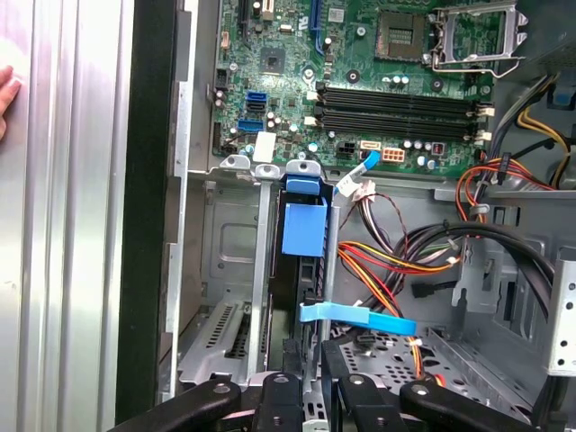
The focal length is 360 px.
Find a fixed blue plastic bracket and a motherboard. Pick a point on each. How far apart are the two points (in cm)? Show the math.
Fixed blue plastic bracket: at (361, 317), depth ≈ 17.4 cm
Motherboard: at (335, 76), depth ≈ 31.2 cm
Offset across the image ≈ 17.4 cm
Depth offset = 31.2 - 17.4 = 13.8 cm
Total distance = √(offset across the image² + depth offset²) = √(17.4² + 13.8²) = 22.2 cm
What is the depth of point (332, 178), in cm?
32.8
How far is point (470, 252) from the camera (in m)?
0.282
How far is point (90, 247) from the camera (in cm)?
34.0
